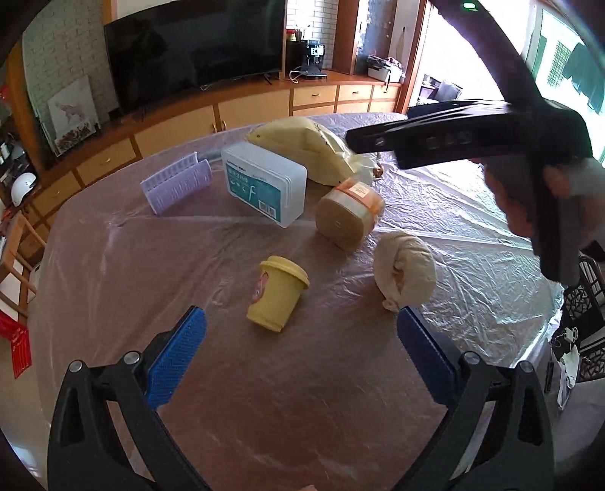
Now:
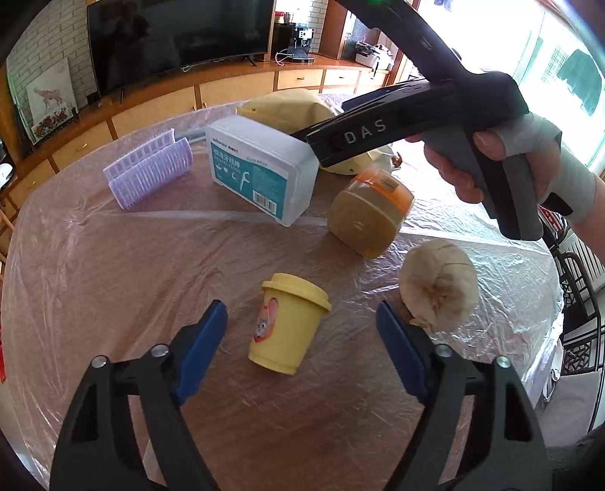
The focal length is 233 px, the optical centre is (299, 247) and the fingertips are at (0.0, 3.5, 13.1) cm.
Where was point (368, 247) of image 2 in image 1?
[347, 242]
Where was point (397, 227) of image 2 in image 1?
[368, 225]
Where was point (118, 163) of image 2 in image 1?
[151, 178]
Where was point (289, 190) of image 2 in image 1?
[283, 198]
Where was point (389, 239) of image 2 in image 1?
[362, 234]
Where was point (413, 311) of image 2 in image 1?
[384, 293]
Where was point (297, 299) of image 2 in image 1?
[283, 273]
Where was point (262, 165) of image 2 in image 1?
[263, 180]
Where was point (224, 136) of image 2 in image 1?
[235, 159]
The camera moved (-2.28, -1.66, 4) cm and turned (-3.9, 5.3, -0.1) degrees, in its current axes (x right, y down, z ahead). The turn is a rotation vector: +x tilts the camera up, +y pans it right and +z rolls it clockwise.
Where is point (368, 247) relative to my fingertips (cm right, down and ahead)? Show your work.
Same point in image 1: (347, 242)
Lens distortion: small
Corrected for the turn = (347, 242) rotated by (3.9, -5.3, 0.1) degrees = (325, 226)
Disparity in x = 325 - 368 = -43 px
Pixels from centre = 325 - 299 = 26 px
Depth = (focal length · move right - pixels from centre · move ahead) / disparity = (233 · (-2.28) - 26 · 4) / (-43) = (-531.24 - 104) / (-43) = -635.24 / (-43) = 14.8 cm
Right of the camera = (x - centre x) · depth / focal length = (368 - 299) · 14.8 / 233 = 4.4 cm
Down from the camera = (y - centre y) · depth / focal length = (247 - 247) · 14.8 / 233 = 0.0 cm
From the fingertips = (right, down, depth) - fingertips = (4.4, 0.0, 14.8) - (0.0, 3.5, 13.1) = (4.4, -3.5, 1.7) cm
Would closing now pinch that exact spot? no
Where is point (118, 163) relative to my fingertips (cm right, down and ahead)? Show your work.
Same point in image 1: (151, 178)
Lens distortion: too large to triangulate
Estimated depth ≈ 13.0 cm
Right of the camera ≈ -14.0 cm
Down from the camera ≈ -6.5 cm
From the fingertips = (right, down, depth) - fingertips = (-14.0, -6.5, 13.0) - (0.0, 3.5, 13.1) = (-14.0, -10.0, -0.1) cm
Would closing now pinch that exact spot? no
